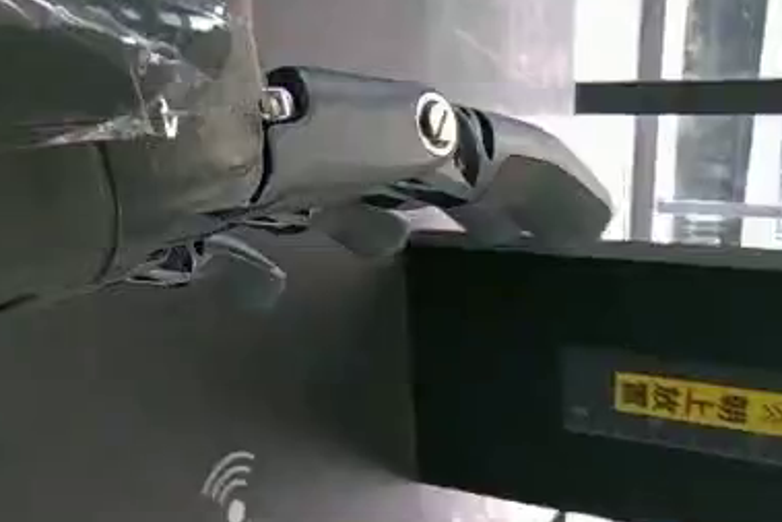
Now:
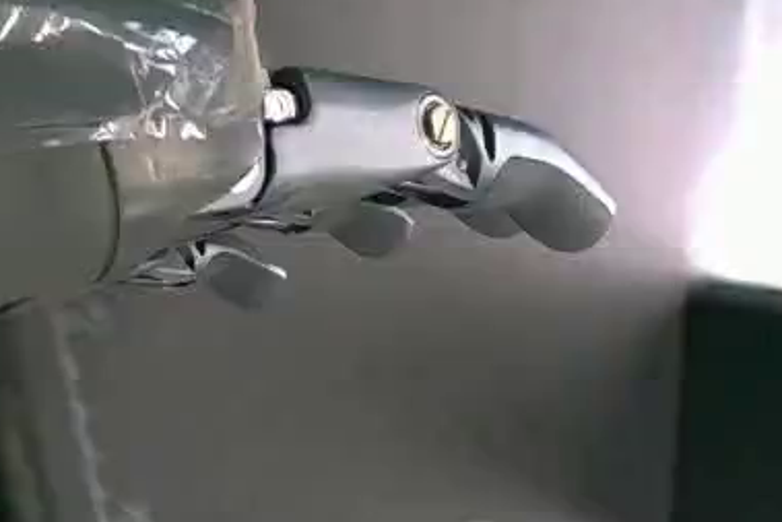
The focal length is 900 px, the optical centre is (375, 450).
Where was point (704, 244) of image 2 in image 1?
hidden
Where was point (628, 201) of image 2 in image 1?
hidden
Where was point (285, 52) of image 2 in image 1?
hidden
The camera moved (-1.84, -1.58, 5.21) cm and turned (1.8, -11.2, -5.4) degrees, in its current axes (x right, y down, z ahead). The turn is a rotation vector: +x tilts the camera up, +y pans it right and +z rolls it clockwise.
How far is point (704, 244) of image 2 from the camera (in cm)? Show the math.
Same point in image 1: hidden, so can't triangulate
Depth by eye: about 36.4 cm
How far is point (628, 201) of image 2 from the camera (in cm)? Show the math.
Same point in image 1: hidden, so can't triangulate
Depth by eye: about 31.2 cm
